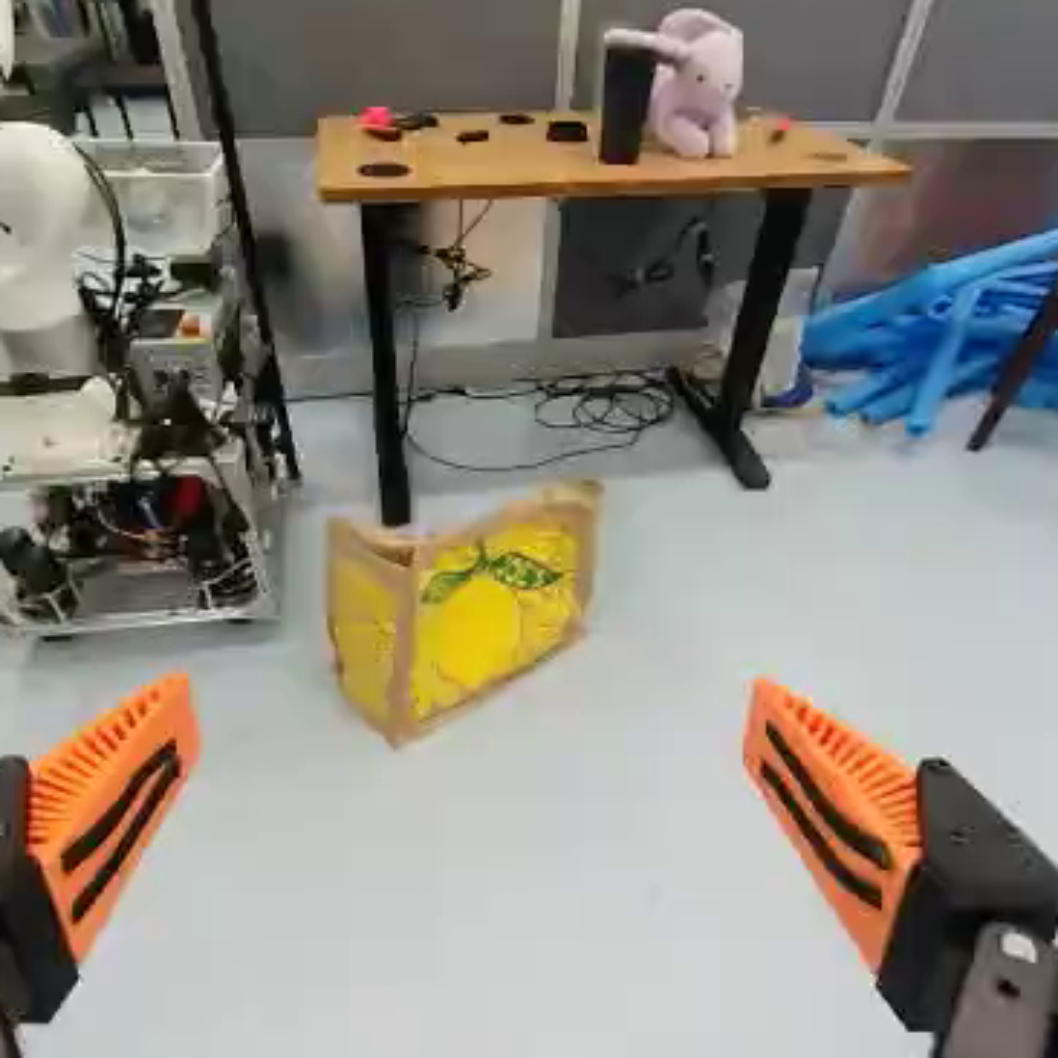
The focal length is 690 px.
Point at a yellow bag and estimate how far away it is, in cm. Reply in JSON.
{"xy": [501, 594], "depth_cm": 117.4}
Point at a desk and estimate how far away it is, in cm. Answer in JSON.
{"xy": [501, 174], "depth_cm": 116.7}
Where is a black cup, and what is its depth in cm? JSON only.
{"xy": [622, 105], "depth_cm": 116.7}
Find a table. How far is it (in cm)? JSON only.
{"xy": [443, 174], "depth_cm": 116.6}
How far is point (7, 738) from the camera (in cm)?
115.4
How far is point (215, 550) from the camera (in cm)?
122.3
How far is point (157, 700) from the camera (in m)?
0.16
